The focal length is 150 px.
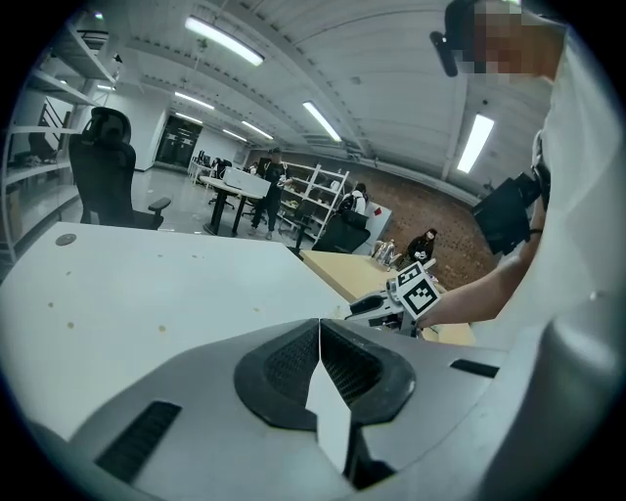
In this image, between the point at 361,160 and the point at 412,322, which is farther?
the point at 361,160

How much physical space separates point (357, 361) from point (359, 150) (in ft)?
14.02

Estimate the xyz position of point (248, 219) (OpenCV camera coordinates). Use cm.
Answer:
(-155.4, -70.6, 327.4)

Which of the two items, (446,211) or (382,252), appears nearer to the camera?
(382,252)

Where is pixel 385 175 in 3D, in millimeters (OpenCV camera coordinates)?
(1814, -1902, 3357)

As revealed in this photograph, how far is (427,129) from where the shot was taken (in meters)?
1.63

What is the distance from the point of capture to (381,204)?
3.40 metres

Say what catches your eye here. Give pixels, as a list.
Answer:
- office chair (103,165)

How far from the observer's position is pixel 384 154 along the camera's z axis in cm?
309.2

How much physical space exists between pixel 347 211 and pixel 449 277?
2.88 m

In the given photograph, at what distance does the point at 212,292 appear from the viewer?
9.64 inches

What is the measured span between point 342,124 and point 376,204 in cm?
190.2

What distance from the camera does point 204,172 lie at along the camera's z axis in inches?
163.11

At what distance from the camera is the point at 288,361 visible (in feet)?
0.23

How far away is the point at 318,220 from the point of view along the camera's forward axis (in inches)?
147.14

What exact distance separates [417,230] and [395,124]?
223.9cm

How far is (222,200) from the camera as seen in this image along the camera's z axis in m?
1.81

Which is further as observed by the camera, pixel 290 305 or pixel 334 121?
pixel 334 121
